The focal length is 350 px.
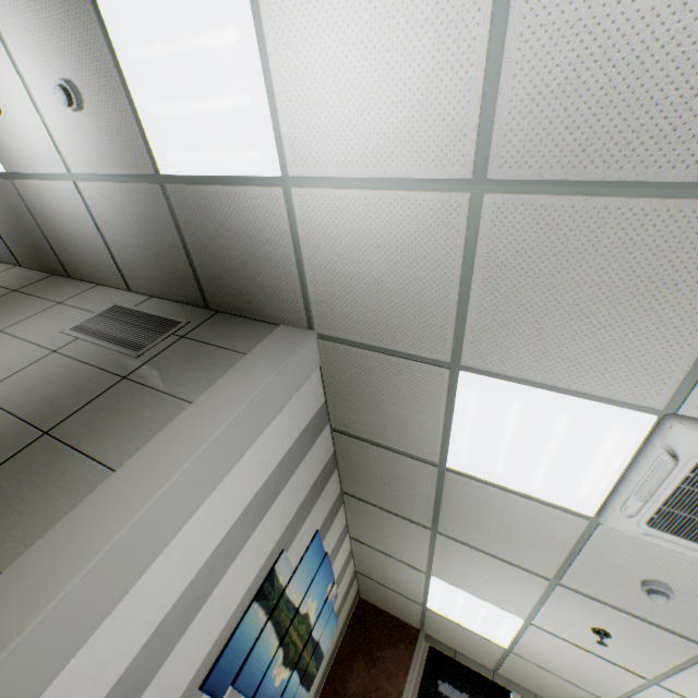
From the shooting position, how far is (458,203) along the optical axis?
1.55 metres

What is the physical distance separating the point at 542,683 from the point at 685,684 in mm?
1858

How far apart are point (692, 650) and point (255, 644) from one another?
10.7ft

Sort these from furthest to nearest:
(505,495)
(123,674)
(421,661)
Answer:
(421,661) → (505,495) → (123,674)

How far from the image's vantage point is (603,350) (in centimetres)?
163

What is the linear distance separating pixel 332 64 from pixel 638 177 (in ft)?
4.15

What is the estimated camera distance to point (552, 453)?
2.12 meters

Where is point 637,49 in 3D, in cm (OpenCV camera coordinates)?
(89, -92, 107)

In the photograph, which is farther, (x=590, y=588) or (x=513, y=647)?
(x=513, y=647)

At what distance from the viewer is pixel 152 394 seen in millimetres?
2111

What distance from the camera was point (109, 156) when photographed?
2377mm

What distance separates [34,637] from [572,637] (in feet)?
13.6

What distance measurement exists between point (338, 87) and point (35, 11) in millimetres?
1963

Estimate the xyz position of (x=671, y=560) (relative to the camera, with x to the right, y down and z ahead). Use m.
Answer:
(2.01, 1.32, 2.18)

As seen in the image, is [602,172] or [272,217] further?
[272,217]

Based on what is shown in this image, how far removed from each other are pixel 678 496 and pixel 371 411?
1.80 meters

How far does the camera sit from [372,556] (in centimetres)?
431

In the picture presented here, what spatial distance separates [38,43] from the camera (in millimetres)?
2098

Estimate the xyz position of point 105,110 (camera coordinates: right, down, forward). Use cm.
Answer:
(-151, -148, 216)

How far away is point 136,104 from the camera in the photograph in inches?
79.9

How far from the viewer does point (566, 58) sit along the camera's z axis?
45.3 inches

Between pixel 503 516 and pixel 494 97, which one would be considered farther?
pixel 503 516

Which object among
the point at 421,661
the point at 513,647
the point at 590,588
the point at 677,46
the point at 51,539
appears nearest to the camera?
the point at 677,46
